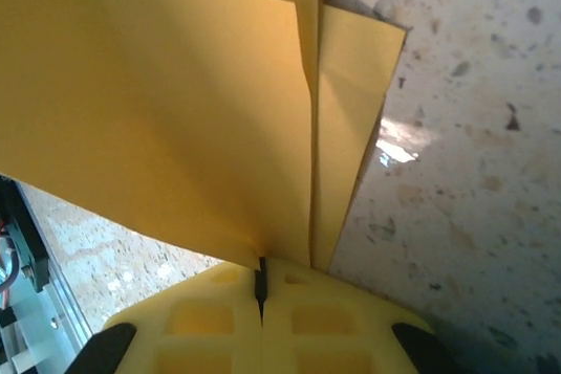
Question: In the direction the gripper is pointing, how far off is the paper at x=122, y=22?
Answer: Still 1.8cm.

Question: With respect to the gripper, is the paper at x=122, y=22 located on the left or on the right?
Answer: Left, as far as I can tell.

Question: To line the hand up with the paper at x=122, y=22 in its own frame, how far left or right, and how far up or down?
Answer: The gripper should go 3.0cm to the left and 5.4cm up.

